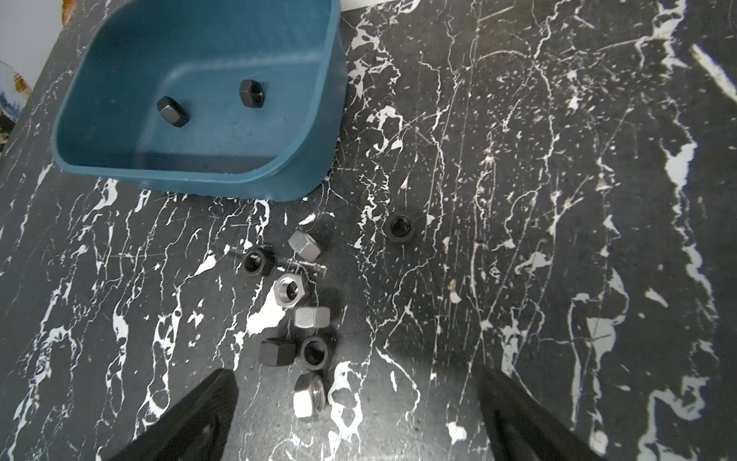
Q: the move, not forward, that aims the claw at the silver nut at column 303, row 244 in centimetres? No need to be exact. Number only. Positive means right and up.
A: -4, +0
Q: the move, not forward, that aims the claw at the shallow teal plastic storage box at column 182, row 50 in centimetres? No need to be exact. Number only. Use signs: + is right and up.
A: -20, +13
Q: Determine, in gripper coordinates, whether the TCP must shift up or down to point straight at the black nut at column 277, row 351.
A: down
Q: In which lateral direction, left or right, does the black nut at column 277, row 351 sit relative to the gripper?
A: left
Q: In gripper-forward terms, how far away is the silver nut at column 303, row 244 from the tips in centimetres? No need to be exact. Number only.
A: 10
